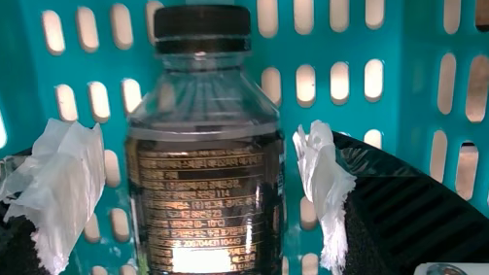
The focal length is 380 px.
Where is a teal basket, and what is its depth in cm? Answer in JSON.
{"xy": [353, 45], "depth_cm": 19.4}
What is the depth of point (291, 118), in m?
0.204
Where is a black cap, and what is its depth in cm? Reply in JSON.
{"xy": [184, 28], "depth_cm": 14.0}
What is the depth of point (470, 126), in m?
0.154
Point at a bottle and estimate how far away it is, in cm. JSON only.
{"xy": [203, 143], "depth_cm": 13.5}
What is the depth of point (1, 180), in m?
0.098
